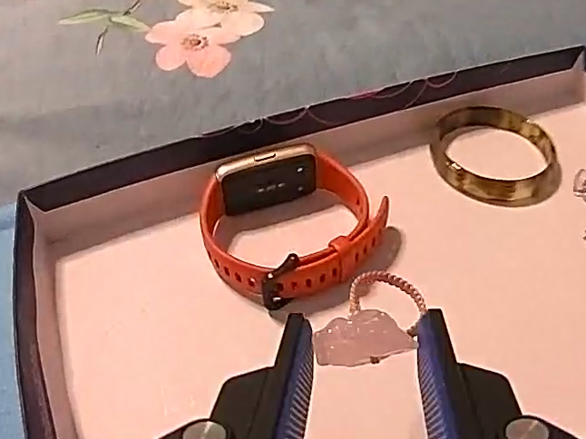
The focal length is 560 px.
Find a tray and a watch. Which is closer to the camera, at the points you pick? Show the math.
Tray: at (131, 336), depth ≈ 18.5 cm
Watch: at (292, 172), depth ≈ 22.7 cm
Comparison: 18.5 < 22.7
Closer to the camera: tray
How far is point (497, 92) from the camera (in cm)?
28.4
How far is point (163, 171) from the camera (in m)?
0.222
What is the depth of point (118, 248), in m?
0.215
